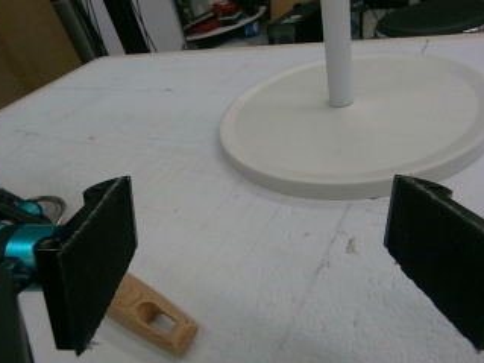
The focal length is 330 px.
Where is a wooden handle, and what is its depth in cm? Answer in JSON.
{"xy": [140, 307], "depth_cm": 16.1}
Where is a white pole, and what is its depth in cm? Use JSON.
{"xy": [340, 72], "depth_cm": 24.9}
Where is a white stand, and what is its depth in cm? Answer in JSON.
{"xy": [319, 149], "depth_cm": 22.8}
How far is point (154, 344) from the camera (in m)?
0.157
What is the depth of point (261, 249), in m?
0.188
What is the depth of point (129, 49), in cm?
143.4
